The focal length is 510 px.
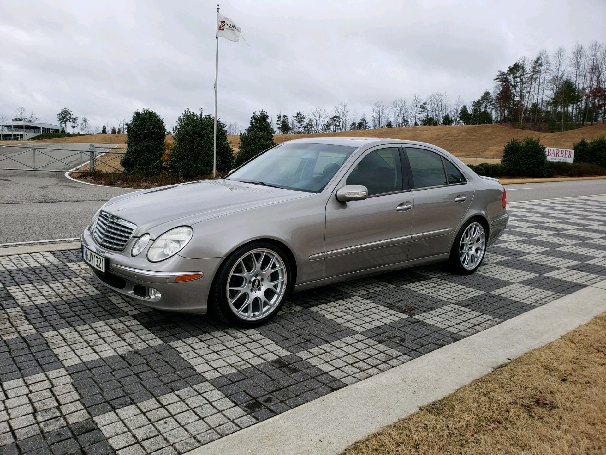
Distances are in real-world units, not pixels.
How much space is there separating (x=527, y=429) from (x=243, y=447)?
5.13 feet

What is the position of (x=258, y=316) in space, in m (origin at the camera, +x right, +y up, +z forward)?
(-0.38, -0.77, 4.39)

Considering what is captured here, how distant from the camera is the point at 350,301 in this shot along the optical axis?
5.18m

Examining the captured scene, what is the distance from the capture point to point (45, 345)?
384cm

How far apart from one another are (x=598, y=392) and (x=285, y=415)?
202cm

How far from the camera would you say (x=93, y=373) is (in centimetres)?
342

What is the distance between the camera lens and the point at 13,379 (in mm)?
3293

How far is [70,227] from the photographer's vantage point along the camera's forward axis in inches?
344

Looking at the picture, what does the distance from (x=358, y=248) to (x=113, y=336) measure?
2355 mm

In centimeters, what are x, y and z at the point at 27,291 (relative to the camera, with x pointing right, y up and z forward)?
(-273, -64, 502)

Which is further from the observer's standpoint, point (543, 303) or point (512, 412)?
point (543, 303)

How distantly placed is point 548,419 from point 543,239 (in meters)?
6.92

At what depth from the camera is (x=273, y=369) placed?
3604 millimetres

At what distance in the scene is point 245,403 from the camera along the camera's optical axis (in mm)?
3131

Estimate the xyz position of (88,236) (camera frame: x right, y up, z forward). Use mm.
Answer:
(-2043, -89, 4832)

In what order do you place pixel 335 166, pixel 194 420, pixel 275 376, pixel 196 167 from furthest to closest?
1. pixel 196 167
2. pixel 335 166
3. pixel 275 376
4. pixel 194 420

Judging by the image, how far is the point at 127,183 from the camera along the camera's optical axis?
62.0 ft

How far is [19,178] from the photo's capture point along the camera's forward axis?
19.6 meters

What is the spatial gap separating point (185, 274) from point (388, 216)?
2.27m

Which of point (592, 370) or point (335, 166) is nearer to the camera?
point (592, 370)

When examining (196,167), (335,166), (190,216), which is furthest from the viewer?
(196,167)

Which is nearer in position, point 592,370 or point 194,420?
point 194,420

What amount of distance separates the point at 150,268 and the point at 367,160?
252 centimetres
